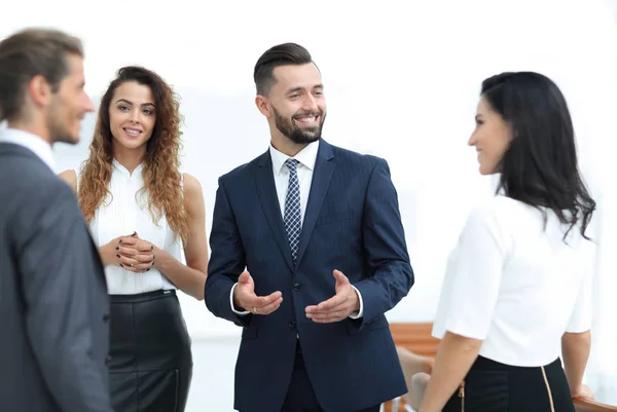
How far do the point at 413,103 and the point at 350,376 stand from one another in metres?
2.60

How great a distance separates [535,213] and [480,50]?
3.10 meters

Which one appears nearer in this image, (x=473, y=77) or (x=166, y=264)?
(x=166, y=264)

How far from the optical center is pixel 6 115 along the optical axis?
68.7 inches

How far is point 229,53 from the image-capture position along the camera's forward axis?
15.3ft

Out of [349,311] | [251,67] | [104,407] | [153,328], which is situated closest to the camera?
[104,407]

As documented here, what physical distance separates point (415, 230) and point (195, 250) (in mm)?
1945

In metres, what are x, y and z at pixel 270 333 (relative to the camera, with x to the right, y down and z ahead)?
(-0.12, 0.41, 2.61)

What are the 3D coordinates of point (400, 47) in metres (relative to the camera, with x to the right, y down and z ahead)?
(0.55, -0.94, 4.80)

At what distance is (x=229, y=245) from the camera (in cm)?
272

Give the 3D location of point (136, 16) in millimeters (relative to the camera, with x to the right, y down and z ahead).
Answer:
(-980, -1076, 4598)

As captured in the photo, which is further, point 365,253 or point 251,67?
point 251,67

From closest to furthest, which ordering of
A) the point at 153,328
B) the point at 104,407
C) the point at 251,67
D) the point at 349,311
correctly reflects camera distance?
the point at 104,407, the point at 349,311, the point at 153,328, the point at 251,67

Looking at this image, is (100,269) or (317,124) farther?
(317,124)

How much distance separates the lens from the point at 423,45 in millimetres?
4828

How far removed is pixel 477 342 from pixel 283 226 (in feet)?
2.83

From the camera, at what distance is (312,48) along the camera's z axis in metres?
4.73

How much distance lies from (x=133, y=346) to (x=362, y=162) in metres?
1.11

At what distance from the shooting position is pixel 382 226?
101 inches

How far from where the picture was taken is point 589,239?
2.04 meters

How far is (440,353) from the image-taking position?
202 cm

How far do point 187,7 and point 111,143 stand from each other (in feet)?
5.29

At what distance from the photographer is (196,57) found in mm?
4641
